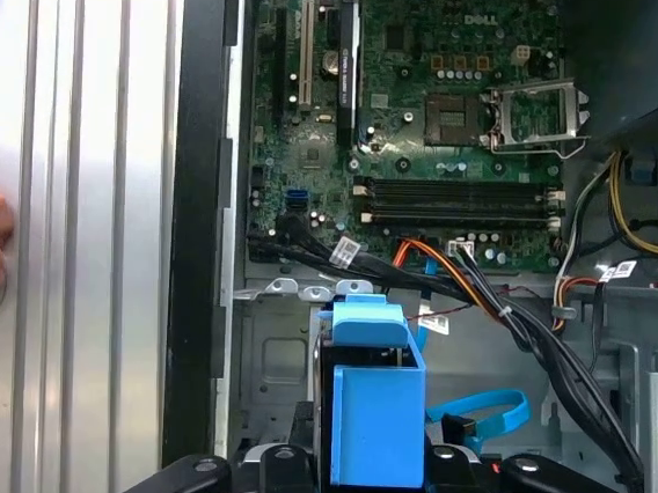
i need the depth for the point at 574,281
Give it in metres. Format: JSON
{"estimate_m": 0.335}

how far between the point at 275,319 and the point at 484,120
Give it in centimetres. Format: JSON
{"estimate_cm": 23.0}

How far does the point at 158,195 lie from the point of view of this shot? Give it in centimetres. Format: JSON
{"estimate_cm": 38.3}

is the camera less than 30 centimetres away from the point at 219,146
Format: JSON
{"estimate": true}

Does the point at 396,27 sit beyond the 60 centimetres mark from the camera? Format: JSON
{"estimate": false}

